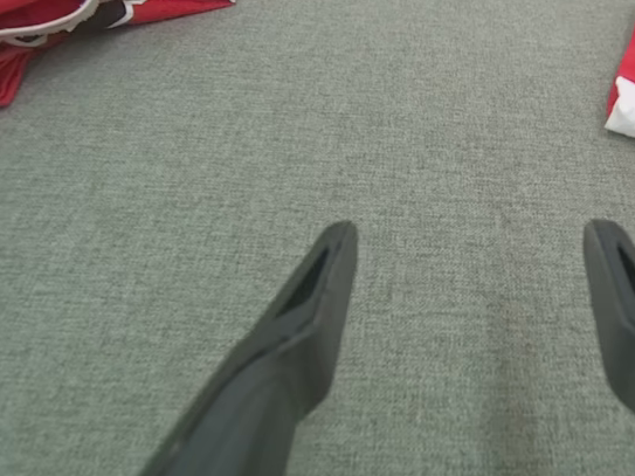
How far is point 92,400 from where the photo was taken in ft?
0.502

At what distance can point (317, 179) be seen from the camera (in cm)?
19.2

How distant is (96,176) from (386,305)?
106 mm

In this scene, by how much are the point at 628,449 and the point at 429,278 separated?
0.069 m

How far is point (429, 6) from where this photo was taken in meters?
0.277

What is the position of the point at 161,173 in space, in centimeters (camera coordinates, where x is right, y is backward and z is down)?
(-4.9, -20.1, -2.1)

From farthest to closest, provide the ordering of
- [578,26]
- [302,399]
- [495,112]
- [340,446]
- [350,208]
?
[578,26] > [495,112] > [350,208] > [340,446] > [302,399]

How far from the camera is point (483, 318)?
15.2 cm

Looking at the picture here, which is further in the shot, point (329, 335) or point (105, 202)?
point (105, 202)

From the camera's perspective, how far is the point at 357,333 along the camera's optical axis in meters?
0.155

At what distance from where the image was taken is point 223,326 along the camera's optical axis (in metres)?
0.161

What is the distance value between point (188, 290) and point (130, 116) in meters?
0.085

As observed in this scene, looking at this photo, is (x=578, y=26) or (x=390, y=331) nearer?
(x=390, y=331)

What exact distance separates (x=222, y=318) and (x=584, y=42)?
202mm

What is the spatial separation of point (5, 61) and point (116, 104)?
4.4cm

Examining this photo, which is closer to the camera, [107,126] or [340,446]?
[340,446]

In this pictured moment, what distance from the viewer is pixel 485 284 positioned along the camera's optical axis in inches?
6.26

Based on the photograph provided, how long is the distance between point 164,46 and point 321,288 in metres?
0.200

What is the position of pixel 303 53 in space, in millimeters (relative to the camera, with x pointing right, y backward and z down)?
(-6, -247, -79)

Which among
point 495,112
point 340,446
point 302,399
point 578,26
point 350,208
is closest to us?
point 302,399

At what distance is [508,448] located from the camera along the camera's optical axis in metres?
0.130

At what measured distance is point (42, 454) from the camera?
0.481 feet

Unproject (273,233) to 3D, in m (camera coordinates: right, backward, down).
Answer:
(-0.013, -0.180, -0.002)
